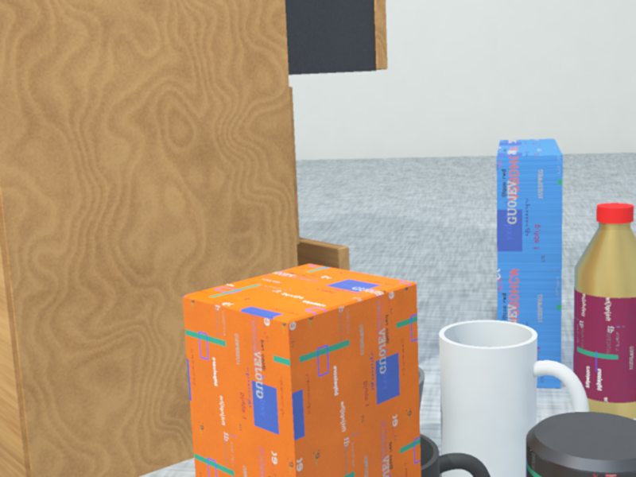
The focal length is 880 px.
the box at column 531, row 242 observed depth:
31.7 inches.
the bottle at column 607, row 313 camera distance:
28.9 inches.
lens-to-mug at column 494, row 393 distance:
23.4 inches.
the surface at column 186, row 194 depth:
26.6 inches.
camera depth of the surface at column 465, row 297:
45.8 inches.
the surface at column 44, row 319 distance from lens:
24.3 inches.
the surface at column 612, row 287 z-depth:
28.7 inches.
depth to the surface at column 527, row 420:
23.8 inches.
